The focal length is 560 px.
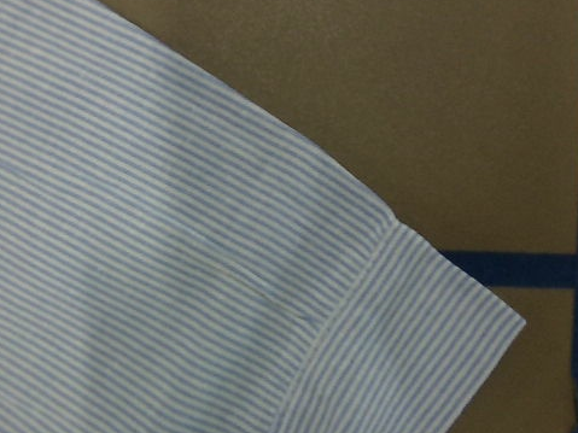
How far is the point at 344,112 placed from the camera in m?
0.16

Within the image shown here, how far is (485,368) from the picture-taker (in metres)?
0.16

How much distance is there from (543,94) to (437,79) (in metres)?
0.03

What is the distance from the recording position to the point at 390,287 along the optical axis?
0.513 feet

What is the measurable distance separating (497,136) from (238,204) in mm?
76

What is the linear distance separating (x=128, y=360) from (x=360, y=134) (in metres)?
0.09

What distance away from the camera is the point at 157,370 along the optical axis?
154 mm

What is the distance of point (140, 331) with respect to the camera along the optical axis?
0.514ft

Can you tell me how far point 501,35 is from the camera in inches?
6.28

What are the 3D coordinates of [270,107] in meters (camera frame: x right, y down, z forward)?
(-0.005, -0.031, 0.160)

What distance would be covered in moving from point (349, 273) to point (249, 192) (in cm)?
3.7

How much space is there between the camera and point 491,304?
0.16m

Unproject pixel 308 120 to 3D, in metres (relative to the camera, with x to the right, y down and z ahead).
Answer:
(0.005, -0.027, 0.160)

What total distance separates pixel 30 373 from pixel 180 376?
0.04 metres

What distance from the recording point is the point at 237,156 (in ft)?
0.52

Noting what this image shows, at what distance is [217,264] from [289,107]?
0.05 m

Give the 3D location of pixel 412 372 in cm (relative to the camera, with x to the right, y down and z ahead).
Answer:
(3.4, 4.3, 15.4)

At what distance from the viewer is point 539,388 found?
15.8 cm
